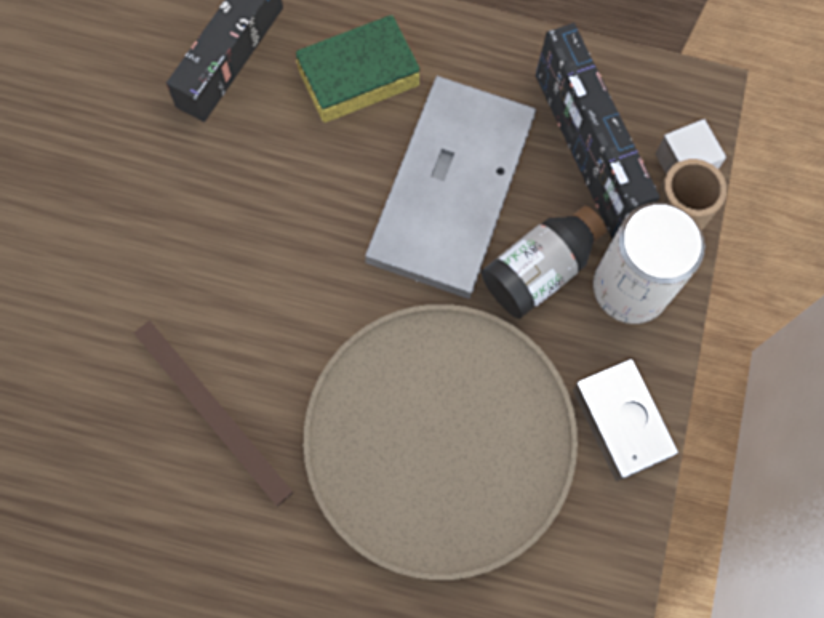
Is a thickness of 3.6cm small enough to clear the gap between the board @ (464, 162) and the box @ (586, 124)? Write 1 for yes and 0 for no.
0
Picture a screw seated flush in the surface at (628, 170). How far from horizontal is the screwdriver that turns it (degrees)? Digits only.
90
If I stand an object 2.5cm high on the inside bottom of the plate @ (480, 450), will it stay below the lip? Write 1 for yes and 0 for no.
0
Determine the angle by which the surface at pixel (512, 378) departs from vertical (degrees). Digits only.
88
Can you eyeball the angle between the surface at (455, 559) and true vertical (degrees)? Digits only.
68
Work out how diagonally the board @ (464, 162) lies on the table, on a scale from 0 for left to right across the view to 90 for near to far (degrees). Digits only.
70
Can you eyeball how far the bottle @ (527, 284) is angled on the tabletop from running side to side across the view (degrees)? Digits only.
39
